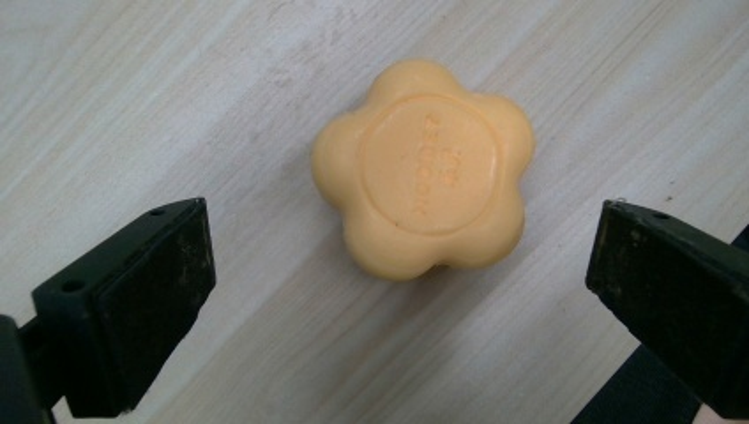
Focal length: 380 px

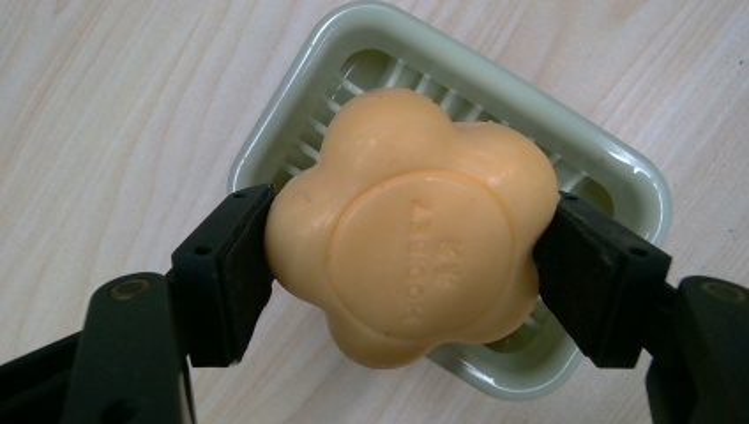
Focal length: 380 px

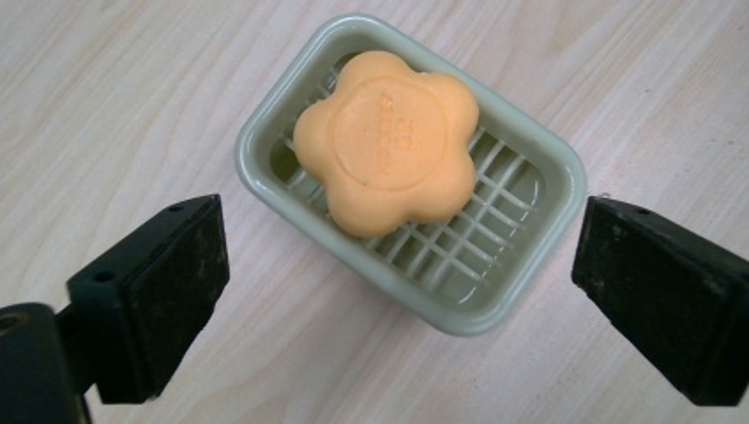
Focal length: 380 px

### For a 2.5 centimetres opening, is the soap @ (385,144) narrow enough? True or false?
False

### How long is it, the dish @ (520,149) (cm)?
Approx. 12.2 centimetres

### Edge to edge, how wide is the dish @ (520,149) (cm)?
Approx. 8.5 centimetres

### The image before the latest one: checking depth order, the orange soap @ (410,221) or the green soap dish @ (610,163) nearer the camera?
The orange soap

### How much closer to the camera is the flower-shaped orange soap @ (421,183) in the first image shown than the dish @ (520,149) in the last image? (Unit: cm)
4.8 centimetres

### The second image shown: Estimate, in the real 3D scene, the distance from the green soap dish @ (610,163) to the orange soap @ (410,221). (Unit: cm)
Approx. 7.4 centimetres

